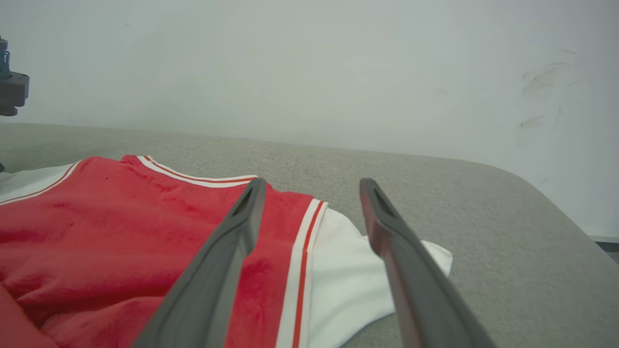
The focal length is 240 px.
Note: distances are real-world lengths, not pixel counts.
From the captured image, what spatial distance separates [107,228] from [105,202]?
30 millimetres

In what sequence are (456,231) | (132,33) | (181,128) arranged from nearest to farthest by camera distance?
1. (456,231)
2. (132,33)
3. (181,128)

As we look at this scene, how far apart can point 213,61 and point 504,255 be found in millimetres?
561

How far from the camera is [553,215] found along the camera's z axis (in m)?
0.277

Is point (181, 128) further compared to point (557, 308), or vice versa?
point (181, 128)

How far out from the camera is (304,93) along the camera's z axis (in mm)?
501

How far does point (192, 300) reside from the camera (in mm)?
58

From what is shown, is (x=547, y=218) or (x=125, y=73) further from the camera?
(x=125, y=73)

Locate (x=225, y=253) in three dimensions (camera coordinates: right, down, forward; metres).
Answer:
(-0.025, 0.025, 0.072)

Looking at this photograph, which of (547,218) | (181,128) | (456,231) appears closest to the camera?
(456,231)

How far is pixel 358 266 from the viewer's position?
0.192 m

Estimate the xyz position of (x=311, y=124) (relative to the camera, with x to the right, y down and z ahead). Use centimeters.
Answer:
(0.7, -10.8, 53.6)

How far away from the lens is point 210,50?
0.477 metres

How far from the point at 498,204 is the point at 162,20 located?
2.121 feet

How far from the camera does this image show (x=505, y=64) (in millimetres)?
427

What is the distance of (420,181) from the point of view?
12.12 inches

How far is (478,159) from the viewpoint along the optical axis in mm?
532

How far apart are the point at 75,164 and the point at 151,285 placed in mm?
245

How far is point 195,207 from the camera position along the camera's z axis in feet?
0.754

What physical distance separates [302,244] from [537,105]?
566mm

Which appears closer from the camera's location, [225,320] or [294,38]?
[225,320]

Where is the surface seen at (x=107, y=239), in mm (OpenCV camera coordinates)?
(-167, 56, 191)

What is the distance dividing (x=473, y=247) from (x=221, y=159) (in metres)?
0.310
